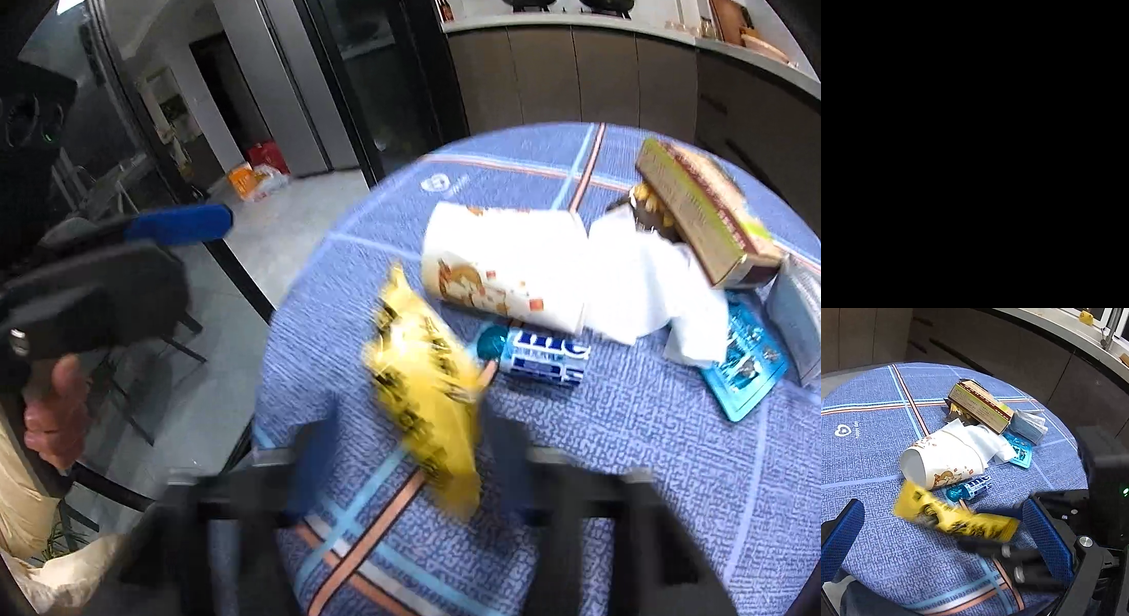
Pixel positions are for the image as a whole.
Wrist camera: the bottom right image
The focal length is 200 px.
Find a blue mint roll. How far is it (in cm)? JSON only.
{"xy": [970, 488], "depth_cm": 23.0}
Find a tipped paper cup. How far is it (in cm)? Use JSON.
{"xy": [941, 462], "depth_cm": 21.4}
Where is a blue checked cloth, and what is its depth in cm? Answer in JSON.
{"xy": [853, 469], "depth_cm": 22.7}
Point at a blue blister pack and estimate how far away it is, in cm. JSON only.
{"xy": [1018, 449], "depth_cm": 31.1}
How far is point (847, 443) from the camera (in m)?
0.255
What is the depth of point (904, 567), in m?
0.161
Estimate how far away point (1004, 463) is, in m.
0.301
